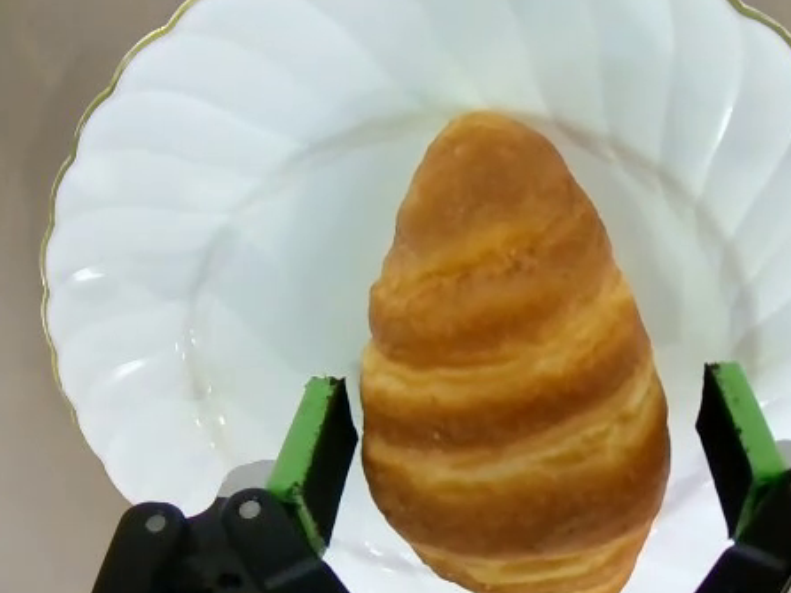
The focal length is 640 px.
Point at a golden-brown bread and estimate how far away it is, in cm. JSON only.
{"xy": [516, 437], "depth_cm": 11.3}
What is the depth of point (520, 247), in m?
0.113
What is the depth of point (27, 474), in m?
0.179
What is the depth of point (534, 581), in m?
0.119
